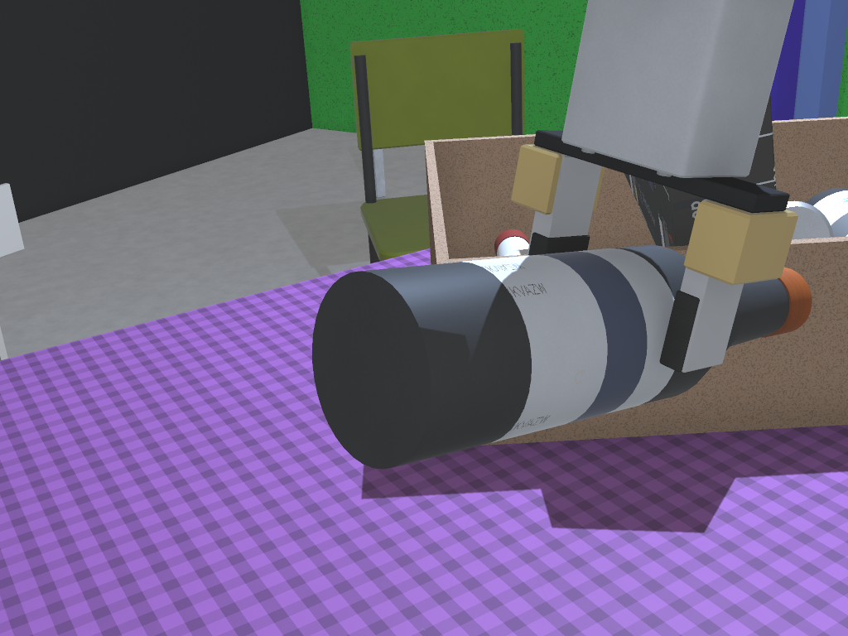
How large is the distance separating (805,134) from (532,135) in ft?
0.756

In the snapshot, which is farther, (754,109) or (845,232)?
(845,232)

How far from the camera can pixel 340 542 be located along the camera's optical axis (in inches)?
20.19

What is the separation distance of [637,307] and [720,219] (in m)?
0.041

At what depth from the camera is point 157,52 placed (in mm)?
4431

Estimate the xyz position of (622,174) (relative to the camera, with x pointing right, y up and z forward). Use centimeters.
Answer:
(17.0, 12.3, 83.0)

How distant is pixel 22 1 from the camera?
3.847 m

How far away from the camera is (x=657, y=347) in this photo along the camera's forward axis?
1.093 ft

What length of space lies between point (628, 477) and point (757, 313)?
0.184 m

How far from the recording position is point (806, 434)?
588mm

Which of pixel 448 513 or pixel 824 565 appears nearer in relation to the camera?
pixel 824 565

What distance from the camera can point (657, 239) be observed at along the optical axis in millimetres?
657

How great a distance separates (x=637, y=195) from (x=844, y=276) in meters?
0.196

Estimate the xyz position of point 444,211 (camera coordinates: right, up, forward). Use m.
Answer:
(0.018, 0.092, 0.840)

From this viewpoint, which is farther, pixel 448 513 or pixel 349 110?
pixel 349 110

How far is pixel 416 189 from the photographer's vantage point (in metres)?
4.170

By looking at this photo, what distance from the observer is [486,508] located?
53.4 cm
